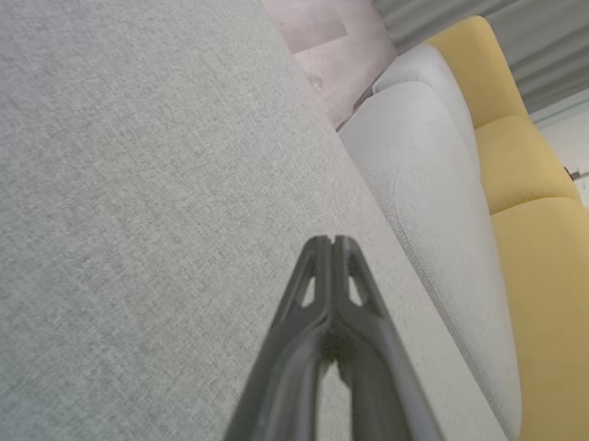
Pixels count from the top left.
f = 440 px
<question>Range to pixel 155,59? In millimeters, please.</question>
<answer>219 mm</answer>
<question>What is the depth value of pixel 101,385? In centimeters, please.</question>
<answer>13.8 cm</answer>
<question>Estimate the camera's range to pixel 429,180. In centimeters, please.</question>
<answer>77.4 cm</answer>
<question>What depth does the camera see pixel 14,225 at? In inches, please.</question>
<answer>5.3 in</answer>
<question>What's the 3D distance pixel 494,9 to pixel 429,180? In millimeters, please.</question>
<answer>3015 mm</answer>
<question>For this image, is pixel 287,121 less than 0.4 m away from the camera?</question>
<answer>yes</answer>
